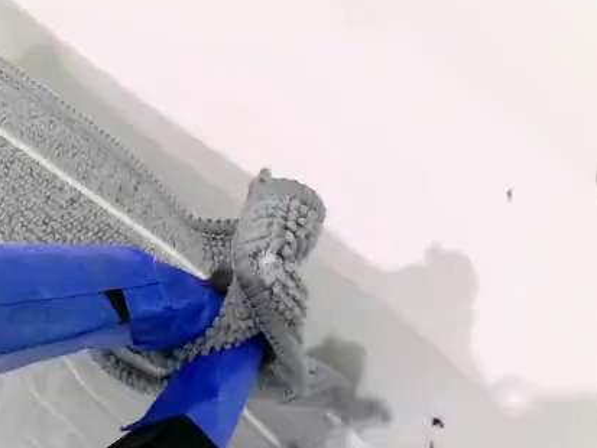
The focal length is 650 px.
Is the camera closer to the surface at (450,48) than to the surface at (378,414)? yes
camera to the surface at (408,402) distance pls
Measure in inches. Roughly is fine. around 8in
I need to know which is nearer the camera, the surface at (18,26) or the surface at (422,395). the surface at (422,395)
